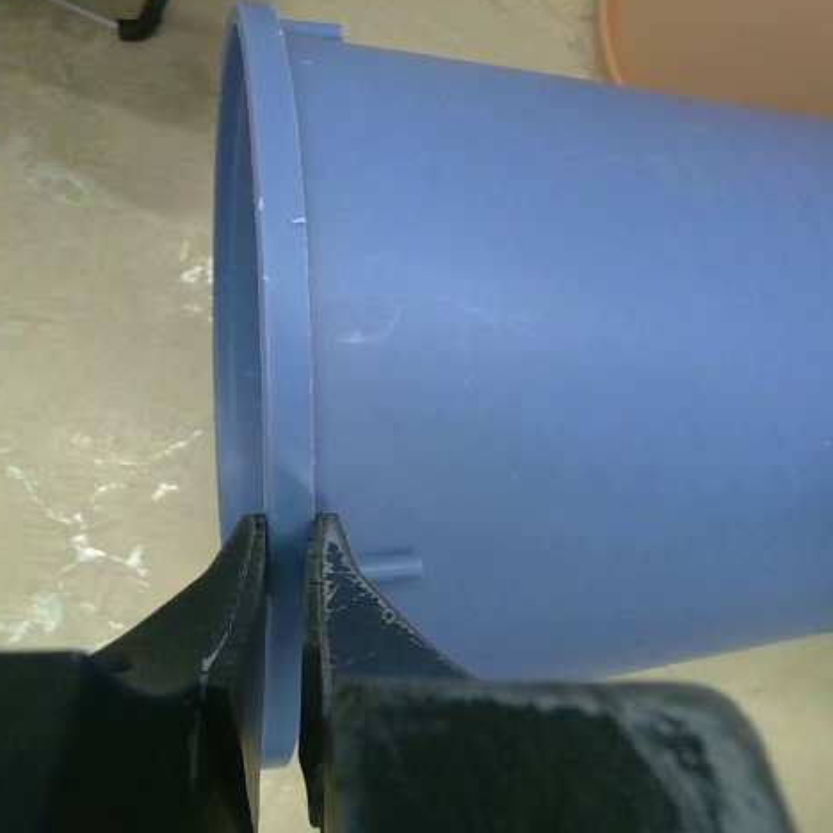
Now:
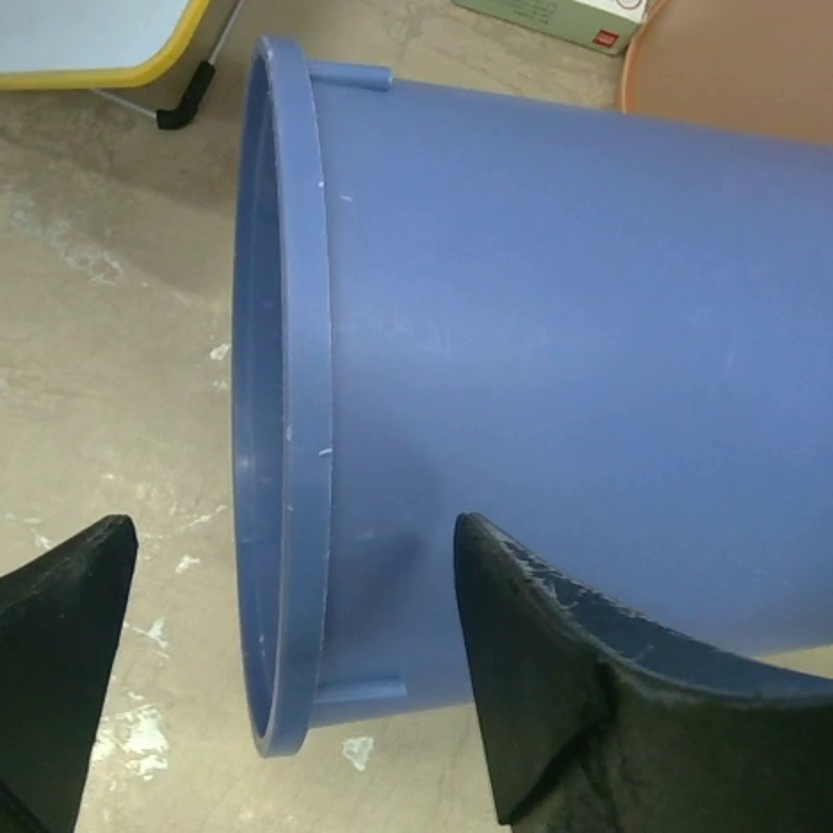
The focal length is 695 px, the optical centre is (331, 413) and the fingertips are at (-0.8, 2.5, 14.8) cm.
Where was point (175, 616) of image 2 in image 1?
[153, 544]
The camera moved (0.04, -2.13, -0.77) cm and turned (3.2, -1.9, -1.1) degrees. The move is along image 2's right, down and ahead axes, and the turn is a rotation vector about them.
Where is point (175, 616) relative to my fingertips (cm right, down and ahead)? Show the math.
Same point in image 1: (153, 544)
Lens distortion: small
Corrected for the turn = (153, 544) rotated by (-3.2, 1.9, 1.1) degrees = (173, 580)
Disparity in y = 580 - 616 = -36 px
Pixels from centre = 580 - 413 = 167 px
Depth = (focal length * move down - pixels from centre * move ahead) / disparity = (695 * (-2.13) - 167 * (-0.77)) / (-36) = (-1480.35 - (-128.59)) / (-36) = -1351.76 / (-36) = 37.5 cm
Right of the camera = (x - centre x) * depth / focal length = (175 - 331) * 37.5 / 695 = -8.4 cm
Down from the camera = (y - centre y) * depth / focal length = (616 - 413) * 37.5 / 695 = 11.0 cm
From the fingertips = (right, down, depth) - fingertips = (-8.4, 11.0, 37.5) - (-0.8, 2.5, 14.8) = (-7.6, 8.5, 22.7) cm
If I closed now, would that point be between the fingertips? no
